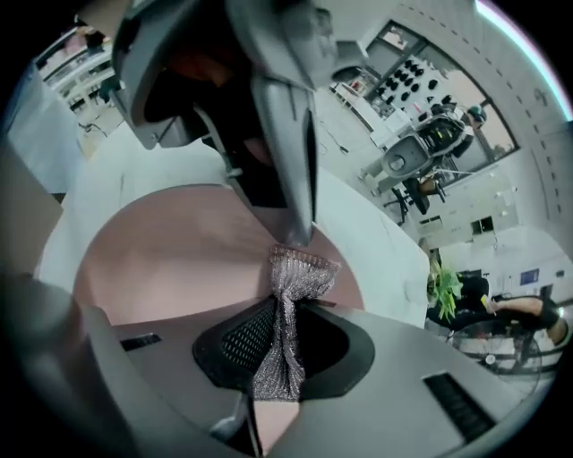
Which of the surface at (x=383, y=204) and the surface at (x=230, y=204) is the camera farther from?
The surface at (x=383, y=204)
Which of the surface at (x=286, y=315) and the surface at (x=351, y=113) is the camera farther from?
The surface at (x=351, y=113)
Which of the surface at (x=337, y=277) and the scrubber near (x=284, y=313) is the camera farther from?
The surface at (x=337, y=277)
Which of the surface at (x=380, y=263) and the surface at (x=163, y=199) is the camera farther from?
The surface at (x=380, y=263)
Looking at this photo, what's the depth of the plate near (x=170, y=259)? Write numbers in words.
Three inches
